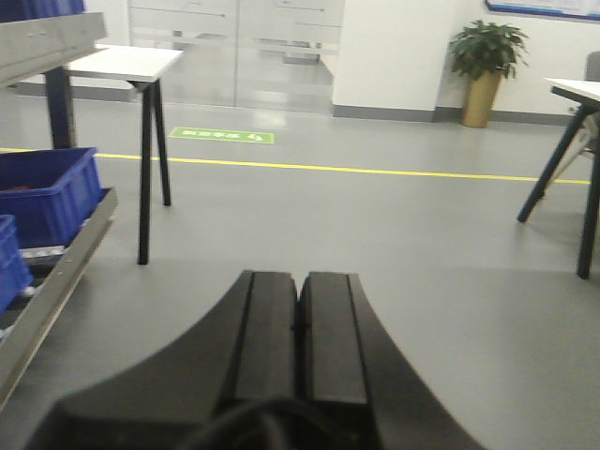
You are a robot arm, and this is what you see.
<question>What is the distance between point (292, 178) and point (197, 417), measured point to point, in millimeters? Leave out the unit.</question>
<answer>2696</answer>
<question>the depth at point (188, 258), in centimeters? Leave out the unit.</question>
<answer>185.4</answer>
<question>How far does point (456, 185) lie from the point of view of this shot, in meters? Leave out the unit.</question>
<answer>2.848</answer>
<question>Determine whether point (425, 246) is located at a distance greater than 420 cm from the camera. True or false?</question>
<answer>false</answer>
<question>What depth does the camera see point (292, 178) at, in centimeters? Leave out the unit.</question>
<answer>275.5</answer>
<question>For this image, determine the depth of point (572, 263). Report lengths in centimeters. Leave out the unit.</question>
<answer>204.8</answer>
